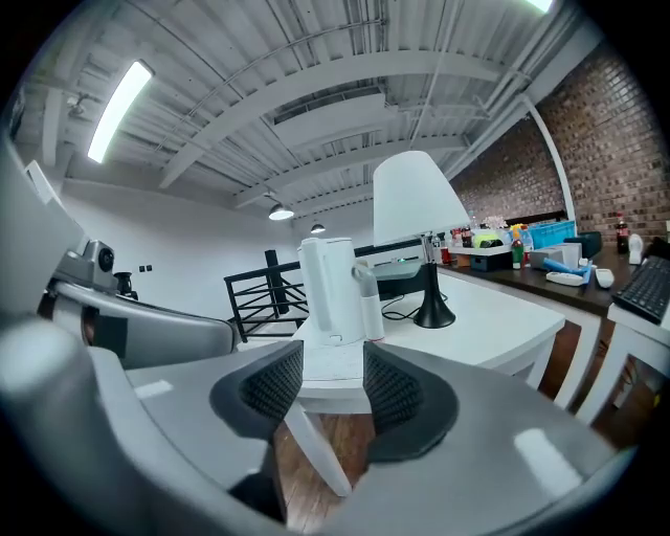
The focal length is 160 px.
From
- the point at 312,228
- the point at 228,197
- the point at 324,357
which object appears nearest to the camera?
the point at 324,357

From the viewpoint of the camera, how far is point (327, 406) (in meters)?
0.204

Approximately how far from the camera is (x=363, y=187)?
4.317 metres

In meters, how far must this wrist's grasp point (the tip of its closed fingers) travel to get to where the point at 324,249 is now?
0.184

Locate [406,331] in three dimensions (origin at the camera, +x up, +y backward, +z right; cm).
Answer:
(-14.4, -30.7, 15.8)

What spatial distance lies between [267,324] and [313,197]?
3834mm

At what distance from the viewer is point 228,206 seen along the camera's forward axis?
10.299 ft

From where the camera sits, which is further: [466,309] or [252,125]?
[252,125]

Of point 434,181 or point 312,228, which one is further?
point 312,228

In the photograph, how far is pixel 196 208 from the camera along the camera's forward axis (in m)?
2.346

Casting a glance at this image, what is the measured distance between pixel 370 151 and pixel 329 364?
3.434 m

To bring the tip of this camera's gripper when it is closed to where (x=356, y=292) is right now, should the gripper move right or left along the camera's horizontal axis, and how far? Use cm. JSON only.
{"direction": "right", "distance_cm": 5.5}

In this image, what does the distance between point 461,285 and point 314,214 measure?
5.174m

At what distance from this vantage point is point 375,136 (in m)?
2.350

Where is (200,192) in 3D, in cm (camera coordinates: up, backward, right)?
(143.1, -242.0, -262.6)

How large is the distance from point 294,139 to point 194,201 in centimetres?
222.0

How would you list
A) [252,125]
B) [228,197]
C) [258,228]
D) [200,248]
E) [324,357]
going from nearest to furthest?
1. [324,357]
2. [252,125]
3. [200,248]
4. [228,197]
5. [258,228]

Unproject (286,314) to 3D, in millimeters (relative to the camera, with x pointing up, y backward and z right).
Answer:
(-890, -2660, -828)

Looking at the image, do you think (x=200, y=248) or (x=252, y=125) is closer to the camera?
(x=252, y=125)

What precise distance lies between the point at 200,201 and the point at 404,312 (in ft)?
12.158

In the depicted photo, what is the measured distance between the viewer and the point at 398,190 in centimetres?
26.2

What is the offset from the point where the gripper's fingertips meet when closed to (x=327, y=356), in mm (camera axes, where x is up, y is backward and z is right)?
(-126, -175, -5)

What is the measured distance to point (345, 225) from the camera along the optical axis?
5006mm

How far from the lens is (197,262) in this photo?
2.335m

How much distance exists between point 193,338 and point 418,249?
5.389m

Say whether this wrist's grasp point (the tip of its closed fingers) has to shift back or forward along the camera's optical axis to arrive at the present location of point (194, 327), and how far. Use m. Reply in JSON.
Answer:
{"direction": "back", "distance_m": 0.044}

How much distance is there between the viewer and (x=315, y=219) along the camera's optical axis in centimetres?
520.4
